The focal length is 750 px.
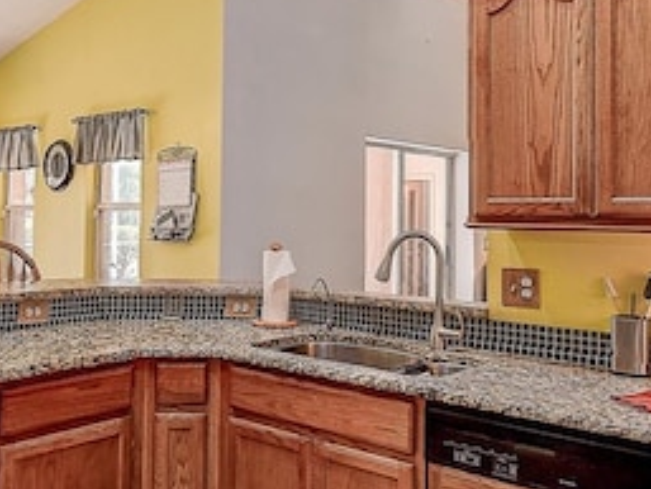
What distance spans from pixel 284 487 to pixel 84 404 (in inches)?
26.9

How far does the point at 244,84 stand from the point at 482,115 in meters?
2.19

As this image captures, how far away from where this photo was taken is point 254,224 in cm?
441

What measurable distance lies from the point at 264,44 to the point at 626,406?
3096mm

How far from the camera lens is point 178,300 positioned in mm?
3158

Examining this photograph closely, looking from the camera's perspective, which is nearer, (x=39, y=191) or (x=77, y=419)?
(x=77, y=419)

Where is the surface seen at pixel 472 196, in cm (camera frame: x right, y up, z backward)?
(46, 16, -243)

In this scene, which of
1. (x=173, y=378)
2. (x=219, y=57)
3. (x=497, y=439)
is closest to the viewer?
(x=497, y=439)

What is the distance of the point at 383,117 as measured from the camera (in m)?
5.30

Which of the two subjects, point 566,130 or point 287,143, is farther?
point 287,143

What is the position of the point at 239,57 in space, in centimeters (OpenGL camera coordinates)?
(-51, 109, -424)

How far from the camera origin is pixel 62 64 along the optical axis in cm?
529

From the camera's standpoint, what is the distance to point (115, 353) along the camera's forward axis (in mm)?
2409

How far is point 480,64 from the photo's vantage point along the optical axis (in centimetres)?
239

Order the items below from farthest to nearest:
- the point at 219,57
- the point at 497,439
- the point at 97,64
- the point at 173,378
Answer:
the point at 97,64 → the point at 219,57 → the point at 173,378 → the point at 497,439

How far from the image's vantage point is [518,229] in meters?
2.42

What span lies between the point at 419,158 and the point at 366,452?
418 cm

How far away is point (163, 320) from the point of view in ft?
10.2

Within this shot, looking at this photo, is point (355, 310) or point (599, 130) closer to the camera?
point (599, 130)

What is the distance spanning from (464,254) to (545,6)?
4244 millimetres

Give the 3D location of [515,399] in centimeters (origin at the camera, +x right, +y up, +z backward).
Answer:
(48, -39, -200)

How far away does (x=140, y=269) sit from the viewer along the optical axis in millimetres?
4672

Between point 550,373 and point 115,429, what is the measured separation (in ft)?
4.52
